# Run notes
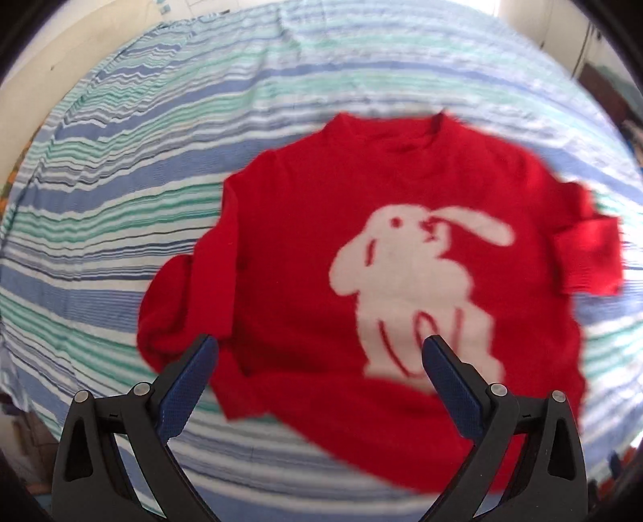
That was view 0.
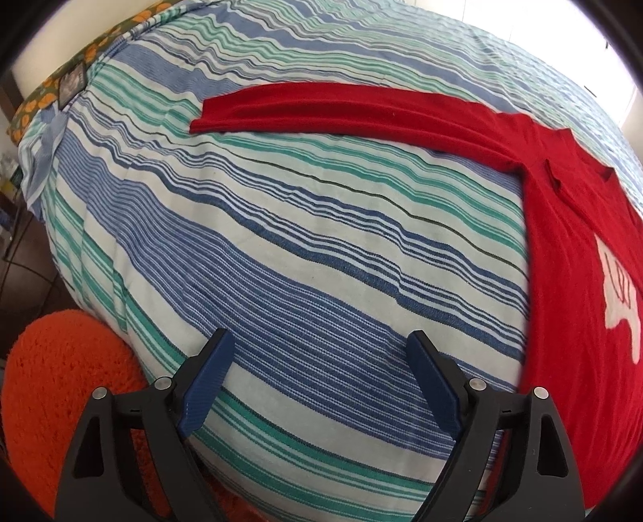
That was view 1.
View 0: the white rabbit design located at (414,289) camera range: 184 mm
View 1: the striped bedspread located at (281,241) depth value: 141 mm
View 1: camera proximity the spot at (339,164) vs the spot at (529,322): the spot at (529,322)
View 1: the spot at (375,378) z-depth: 105 mm
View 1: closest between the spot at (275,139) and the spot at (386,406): the spot at (386,406)
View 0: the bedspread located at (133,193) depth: 279 mm
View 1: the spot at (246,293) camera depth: 126 mm
